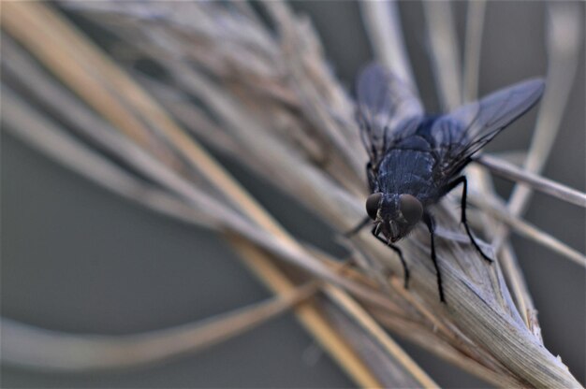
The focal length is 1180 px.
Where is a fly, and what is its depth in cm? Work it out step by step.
Pixel: (424, 151)
Edge pixels: (357, 230), (536, 79)
Apparent size = √((536 - 357)² + (230 - 79)²) = 234 px
Physical size ≈ 1.4 cm
Depth = focal length · physical size / apparent size = 1180 · 1.4 / 234 = 7.1 cm
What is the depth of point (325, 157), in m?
0.067
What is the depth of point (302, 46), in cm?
7.2
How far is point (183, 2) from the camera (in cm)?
7.5
